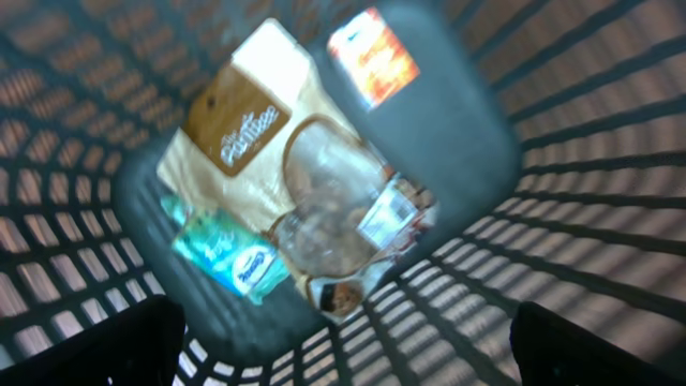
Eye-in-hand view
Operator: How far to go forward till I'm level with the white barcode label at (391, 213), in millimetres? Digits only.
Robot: 195
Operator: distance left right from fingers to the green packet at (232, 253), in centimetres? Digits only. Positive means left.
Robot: 9.0
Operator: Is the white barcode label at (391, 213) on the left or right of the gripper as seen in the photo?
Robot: right
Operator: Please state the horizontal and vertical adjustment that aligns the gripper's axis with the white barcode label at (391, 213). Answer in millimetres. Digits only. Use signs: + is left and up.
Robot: [-41, -77]
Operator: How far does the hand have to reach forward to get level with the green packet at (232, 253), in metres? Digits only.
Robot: 0.158
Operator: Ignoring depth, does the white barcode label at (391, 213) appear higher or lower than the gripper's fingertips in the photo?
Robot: higher
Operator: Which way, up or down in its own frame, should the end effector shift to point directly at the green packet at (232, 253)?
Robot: down
